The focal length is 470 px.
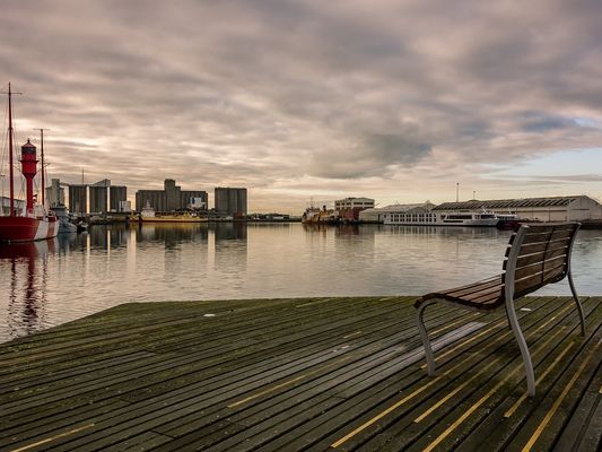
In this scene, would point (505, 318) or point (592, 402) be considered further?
point (505, 318)

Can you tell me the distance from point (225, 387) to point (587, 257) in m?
42.4

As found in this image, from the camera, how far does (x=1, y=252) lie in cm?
4801

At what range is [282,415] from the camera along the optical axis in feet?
13.1

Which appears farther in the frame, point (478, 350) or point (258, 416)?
point (478, 350)

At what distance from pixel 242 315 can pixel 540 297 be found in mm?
6210

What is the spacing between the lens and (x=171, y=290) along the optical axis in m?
23.2

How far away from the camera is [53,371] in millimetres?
5430

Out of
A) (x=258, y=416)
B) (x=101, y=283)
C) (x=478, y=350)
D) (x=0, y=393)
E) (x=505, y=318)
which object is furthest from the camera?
(x=101, y=283)

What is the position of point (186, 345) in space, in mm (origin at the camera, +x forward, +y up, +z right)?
(6564, -1652, -1578)

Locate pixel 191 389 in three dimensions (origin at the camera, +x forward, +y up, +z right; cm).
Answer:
(474, -163, -109)

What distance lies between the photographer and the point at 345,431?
12.0 feet

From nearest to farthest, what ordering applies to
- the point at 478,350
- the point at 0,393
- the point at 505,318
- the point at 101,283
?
the point at 0,393 < the point at 478,350 < the point at 505,318 < the point at 101,283

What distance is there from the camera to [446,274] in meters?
28.6

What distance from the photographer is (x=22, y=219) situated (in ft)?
200

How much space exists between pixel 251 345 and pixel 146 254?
4172 cm

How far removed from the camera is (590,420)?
147 inches

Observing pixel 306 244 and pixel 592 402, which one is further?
pixel 306 244

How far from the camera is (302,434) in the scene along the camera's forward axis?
11.9ft

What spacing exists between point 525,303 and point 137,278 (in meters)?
23.7

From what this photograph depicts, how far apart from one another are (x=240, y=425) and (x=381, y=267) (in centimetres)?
2936

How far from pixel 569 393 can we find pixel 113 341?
225 inches

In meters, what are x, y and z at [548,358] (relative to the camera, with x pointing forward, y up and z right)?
(5.44, -1.54, 2.86)
